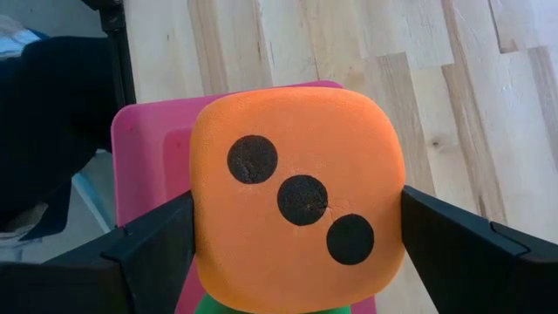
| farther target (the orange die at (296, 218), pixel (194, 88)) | pixel (194, 88) |
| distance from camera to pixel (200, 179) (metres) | 0.092 |
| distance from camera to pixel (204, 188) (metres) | 0.092 |
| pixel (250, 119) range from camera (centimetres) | 9.3 |
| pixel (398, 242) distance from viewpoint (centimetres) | 9.6 |
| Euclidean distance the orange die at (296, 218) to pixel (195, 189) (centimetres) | 3.5 |
